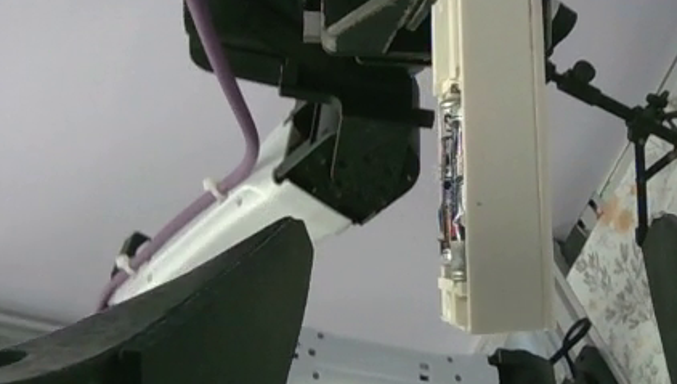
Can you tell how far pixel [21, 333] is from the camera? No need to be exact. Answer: ~889 millimeters
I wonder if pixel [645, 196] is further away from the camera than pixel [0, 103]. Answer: No
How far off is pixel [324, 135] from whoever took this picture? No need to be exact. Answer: ~367 millimeters
